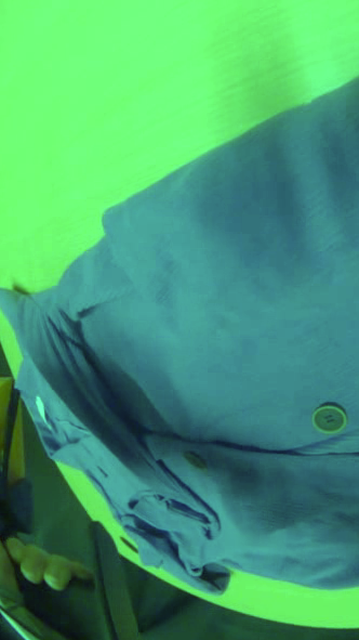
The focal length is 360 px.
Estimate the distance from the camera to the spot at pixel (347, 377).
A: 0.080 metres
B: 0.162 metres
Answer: B: 0.162 metres
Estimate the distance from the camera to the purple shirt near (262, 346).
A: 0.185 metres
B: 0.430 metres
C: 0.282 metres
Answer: A: 0.185 metres
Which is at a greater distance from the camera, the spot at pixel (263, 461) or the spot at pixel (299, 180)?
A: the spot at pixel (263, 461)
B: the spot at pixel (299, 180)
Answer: A: the spot at pixel (263, 461)
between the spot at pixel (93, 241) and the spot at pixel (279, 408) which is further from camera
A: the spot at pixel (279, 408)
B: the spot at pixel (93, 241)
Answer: B: the spot at pixel (93, 241)
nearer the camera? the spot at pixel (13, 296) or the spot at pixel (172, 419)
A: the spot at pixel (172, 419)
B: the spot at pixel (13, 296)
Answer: A: the spot at pixel (172, 419)
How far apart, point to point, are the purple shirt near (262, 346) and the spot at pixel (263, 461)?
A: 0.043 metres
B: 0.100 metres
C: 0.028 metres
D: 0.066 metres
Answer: B: 0.100 metres
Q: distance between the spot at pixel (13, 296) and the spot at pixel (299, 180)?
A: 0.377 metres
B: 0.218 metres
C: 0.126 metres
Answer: A: 0.377 metres
